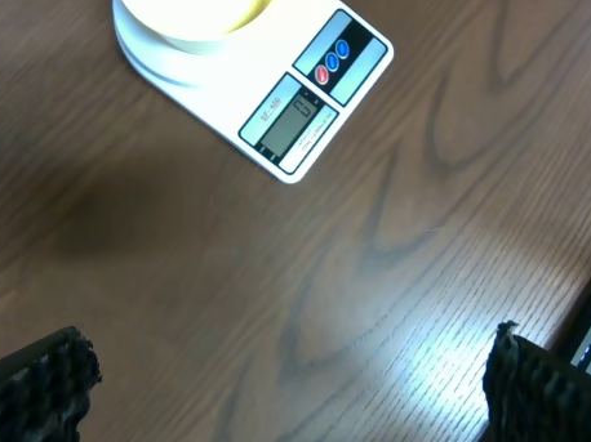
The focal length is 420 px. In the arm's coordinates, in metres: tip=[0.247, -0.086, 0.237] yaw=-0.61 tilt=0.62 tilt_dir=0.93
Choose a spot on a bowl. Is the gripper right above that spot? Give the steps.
Bowl: at (194, 4)
Going straight down, the gripper lands at: (286, 303)
Offset right in the picture ≈ -0.073 m
Offset up in the picture ≈ 0.222 m
Picture right, in the arm's axes = (cos(yaw), sin(yaw)) = (cos(-0.61), sin(-0.61)) = (0.820, -0.573)
Picture up, in the arm's axes = (-sin(yaw), cos(yaw)) = (0.573, 0.820)
Move = offset right × picture right + offset up × picture up = -0.073 × (0.820, -0.573) + 0.222 × (0.573, 0.820) = (0.067, 0.224) m
Goal = tip + move = (0.247, -0.086) + (0.067, 0.224) = (0.314, 0.138) m
Distance to move = √(0.067² + 0.224²) = 0.234 m
Lined up (within 0.02 m)? 0.234 ≥ 0.02, so no
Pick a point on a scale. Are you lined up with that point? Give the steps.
Scale: at (303, 101)
Going straight down, the gripper lands at: (286, 303)
Offset right in the picture ≈ 0.012 m
Offset up in the picture ≈ 0.164 m
Picture right, in the arm's axes = (cos(yaw), sin(yaw)) = (cos(-0.61), sin(-0.61)) = (0.820, -0.573)
Picture up, in the arm's axes = (-sin(yaw), cos(yaw)) = (0.573, 0.820)
Move = offset right × picture right + offset up × picture up = 0.012 × (0.820, -0.573) + 0.164 × (0.573, 0.820) = (0.104, 0.128) m
Goal = tip + move = (0.247, -0.086) + (0.104, 0.128) = (0.351, 0.042) m
Distance to move = √(0.104² + 0.128²) = 0.165 m
Lined up (within 0.02 m)? 0.165 ≥ 0.02, so no
